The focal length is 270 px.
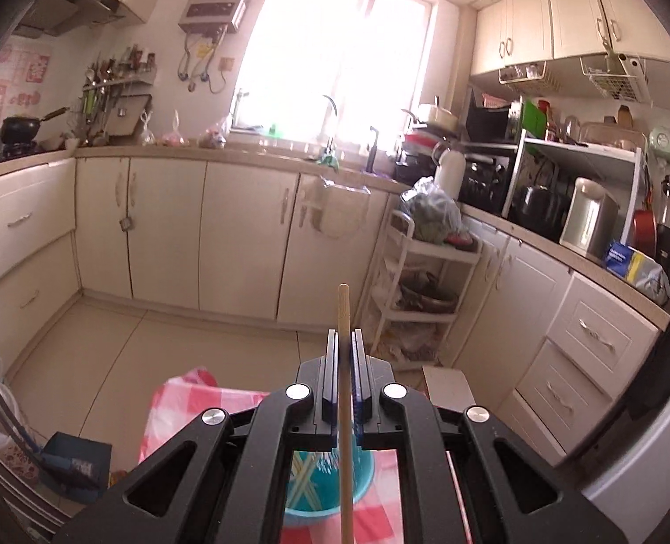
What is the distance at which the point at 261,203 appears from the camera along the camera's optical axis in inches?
39.53

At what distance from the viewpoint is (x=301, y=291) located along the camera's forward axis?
1.19 m

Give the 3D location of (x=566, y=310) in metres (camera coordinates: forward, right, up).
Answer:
(0.567, 0.675, -0.116)

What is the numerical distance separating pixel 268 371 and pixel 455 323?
2.722ft

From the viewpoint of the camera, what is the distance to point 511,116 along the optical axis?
1031 mm

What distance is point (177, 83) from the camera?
109.3 cm

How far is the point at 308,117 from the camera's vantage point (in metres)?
1.41

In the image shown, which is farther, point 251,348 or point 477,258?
point 251,348

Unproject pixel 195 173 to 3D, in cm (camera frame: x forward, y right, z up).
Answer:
(90.3, -54.6, 38.3)

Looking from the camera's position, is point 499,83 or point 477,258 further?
point 499,83

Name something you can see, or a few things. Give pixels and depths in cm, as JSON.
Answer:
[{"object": "thin wooden chopstick", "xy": [344, 424], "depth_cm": 10.4}, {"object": "teal plastic basket", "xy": [364, 468], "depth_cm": 19.7}]

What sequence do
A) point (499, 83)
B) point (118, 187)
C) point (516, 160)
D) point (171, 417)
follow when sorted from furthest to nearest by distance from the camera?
point (499, 83), point (516, 160), point (118, 187), point (171, 417)

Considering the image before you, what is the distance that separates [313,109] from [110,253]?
1.35 meters

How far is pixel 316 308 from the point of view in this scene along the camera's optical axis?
1237 millimetres

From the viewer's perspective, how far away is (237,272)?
3.616 ft

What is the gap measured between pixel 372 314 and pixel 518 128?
1.18 metres

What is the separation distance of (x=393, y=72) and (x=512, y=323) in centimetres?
158.5

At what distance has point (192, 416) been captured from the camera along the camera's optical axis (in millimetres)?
336
